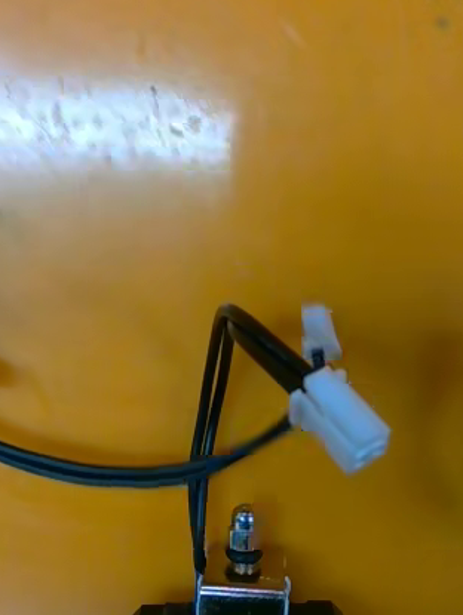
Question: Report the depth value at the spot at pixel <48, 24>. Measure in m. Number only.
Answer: 0.095

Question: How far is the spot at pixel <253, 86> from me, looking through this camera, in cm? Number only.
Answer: 9.4

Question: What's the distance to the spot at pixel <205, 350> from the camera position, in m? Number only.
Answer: 0.098

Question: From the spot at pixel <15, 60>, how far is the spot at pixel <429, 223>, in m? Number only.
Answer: 0.071

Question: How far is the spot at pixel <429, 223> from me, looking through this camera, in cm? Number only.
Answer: 9.5

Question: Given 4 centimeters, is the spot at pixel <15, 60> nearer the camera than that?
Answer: no

